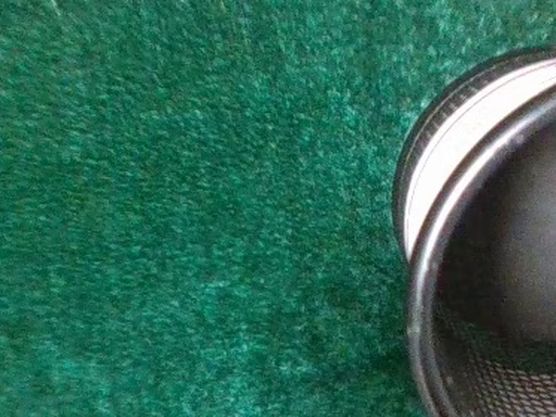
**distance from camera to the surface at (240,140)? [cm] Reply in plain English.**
I'd say 25.2 cm.

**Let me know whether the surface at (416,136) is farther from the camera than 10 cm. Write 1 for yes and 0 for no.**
1

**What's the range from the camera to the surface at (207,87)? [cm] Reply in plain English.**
25.0 cm.

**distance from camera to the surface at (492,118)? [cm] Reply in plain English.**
Maybe 18.3 cm.

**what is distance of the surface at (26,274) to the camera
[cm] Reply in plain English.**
Depth: 26.5 cm.

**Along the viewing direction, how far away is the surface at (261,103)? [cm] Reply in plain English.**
Roughly 24.9 cm from the viewpoint.

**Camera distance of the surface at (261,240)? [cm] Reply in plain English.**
Around 25.7 cm.

